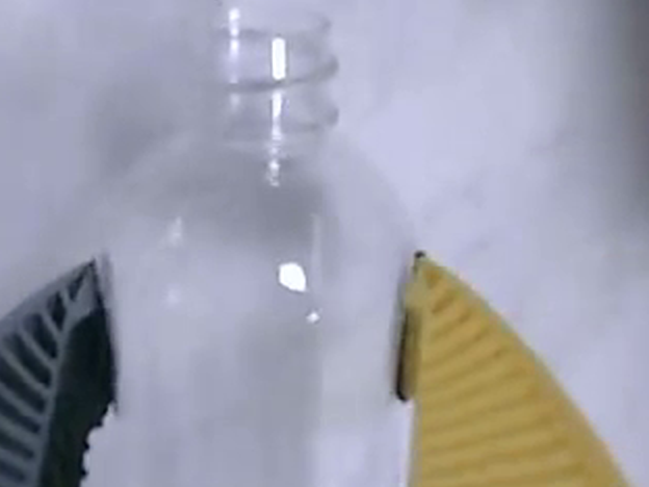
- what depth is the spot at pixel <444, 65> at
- 13.5 cm
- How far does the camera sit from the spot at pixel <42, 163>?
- 13.5 cm
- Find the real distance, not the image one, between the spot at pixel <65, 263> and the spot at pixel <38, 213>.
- 0.9 cm
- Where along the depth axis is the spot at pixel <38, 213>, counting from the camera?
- 13.8 cm
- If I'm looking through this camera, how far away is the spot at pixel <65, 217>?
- 13.8 cm
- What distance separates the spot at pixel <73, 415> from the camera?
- 10.6 cm
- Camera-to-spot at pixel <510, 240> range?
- 14.7 cm
